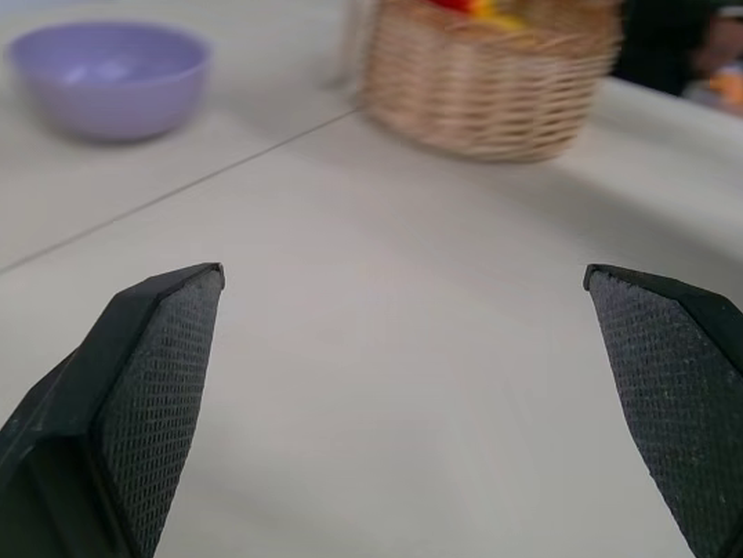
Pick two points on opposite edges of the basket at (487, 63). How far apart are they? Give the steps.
True size: about 17.8 cm
Edges: (366, 45), (600, 80)
Size in pixels = sqrt((600 - 366)^2 + (80 - 45)^2) = 237 px
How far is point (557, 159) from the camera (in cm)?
44.0
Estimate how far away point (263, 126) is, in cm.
41.9
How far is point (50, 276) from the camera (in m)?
0.26
